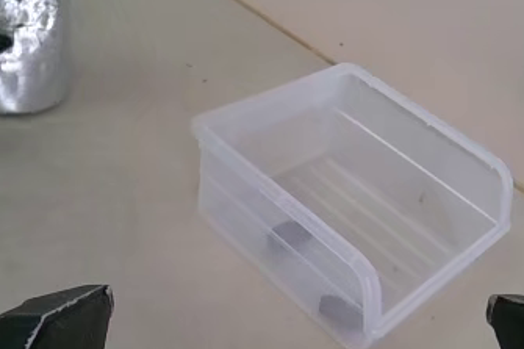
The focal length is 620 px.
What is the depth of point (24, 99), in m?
0.283
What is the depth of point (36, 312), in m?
0.080
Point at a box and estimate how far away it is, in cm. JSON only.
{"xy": [274, 190], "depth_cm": 23.0}
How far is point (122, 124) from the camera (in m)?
0.310
